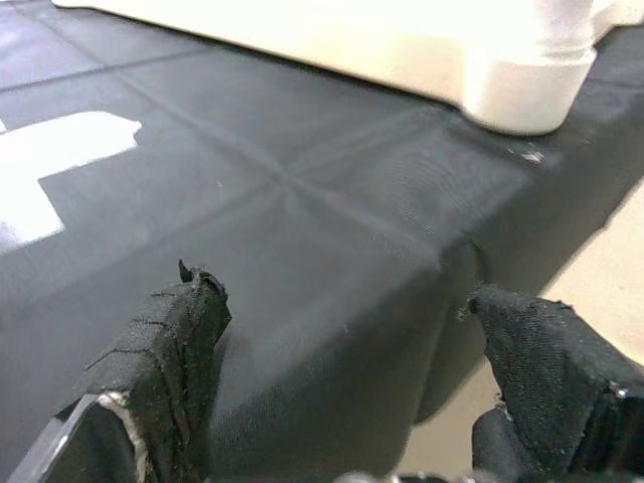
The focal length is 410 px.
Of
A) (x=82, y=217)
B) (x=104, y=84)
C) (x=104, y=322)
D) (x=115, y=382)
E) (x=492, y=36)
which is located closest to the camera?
(x=115, y=382)

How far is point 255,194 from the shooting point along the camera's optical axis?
164mm

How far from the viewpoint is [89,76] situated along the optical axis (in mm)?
263

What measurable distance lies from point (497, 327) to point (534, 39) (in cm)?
15.0

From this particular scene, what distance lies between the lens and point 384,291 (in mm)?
128

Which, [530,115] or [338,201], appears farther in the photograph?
[530,115]

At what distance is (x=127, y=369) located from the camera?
0.06m

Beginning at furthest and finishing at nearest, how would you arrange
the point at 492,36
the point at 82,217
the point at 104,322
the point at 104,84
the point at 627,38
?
the point at 627,38
the point at 104,84
the point at 492,36
the point at 82,217
the point at 104,322

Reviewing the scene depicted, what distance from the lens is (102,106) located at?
0.742ft

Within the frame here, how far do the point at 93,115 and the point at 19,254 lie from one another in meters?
0.11

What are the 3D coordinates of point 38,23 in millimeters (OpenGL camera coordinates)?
(-253, 191, -361)

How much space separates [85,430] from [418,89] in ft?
0.78

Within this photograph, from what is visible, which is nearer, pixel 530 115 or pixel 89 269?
pixel 89 269

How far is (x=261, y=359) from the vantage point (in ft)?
0.35

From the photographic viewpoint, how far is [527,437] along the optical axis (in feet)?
0.26

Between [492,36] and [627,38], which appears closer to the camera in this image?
[492,36]

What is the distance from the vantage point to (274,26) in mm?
286

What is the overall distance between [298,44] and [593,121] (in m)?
0.19

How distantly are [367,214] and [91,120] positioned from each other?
0.16 meters

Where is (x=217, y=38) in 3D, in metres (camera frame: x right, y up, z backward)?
(-0.086, 0.160, -0.323)

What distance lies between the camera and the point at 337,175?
0.17 meters

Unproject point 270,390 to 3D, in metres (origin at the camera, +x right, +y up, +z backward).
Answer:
(-0.014, -0.037, -0.101)

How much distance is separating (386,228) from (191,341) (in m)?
0.09
